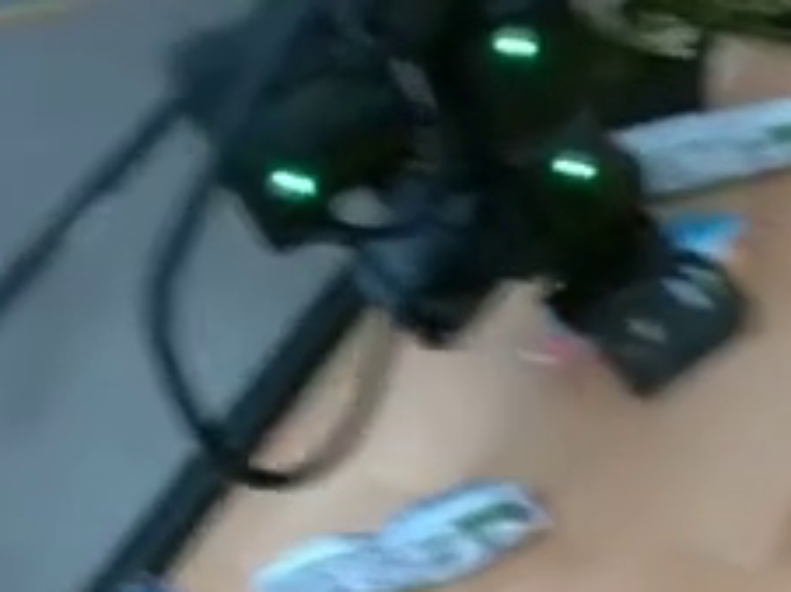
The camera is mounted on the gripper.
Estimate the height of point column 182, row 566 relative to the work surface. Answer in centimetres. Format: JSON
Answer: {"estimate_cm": 0.0}
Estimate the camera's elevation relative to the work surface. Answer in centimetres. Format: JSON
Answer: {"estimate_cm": 43.8}
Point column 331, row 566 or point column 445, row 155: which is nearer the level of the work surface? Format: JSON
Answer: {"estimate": "point column 331, row 566"}
